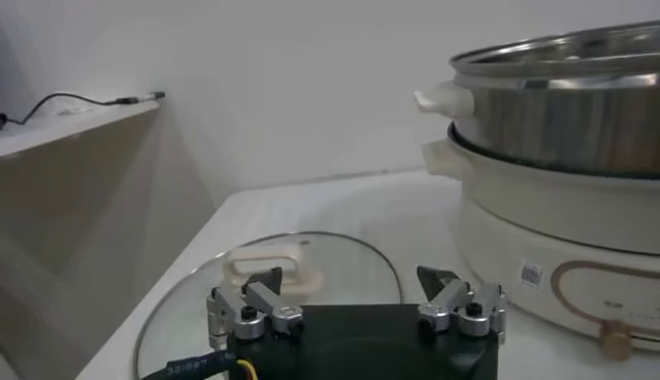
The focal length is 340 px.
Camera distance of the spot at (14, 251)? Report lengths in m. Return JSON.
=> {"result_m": 0.799}
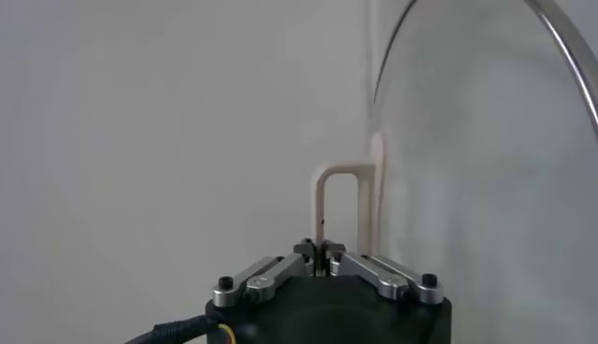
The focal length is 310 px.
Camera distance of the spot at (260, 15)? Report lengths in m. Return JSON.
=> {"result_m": 0.528}
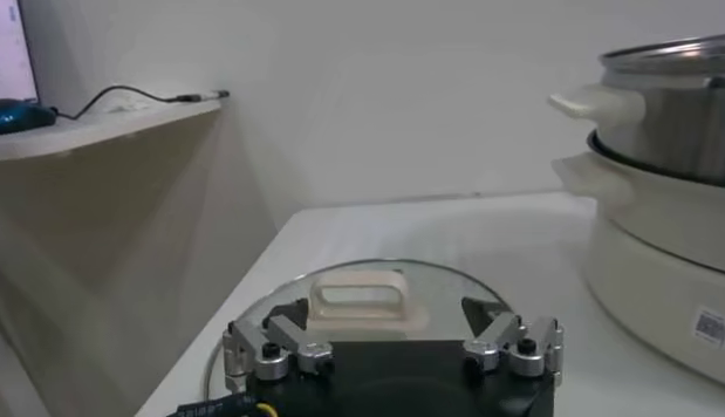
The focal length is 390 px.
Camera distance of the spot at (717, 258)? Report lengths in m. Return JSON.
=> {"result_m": 0.237}
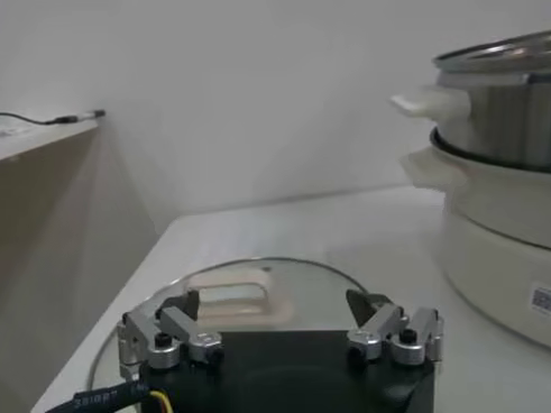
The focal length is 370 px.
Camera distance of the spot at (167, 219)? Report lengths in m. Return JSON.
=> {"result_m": 0.709}
